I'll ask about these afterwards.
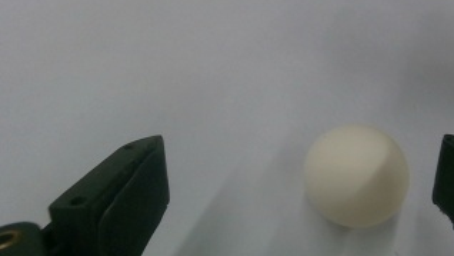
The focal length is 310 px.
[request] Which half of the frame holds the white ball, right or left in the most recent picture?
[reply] right
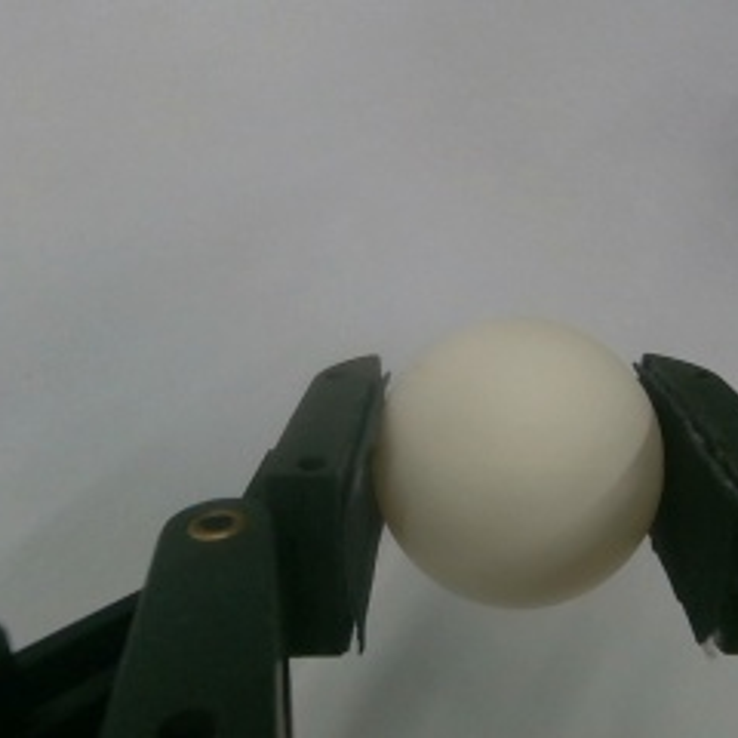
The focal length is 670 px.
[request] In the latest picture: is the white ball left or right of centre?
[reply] right
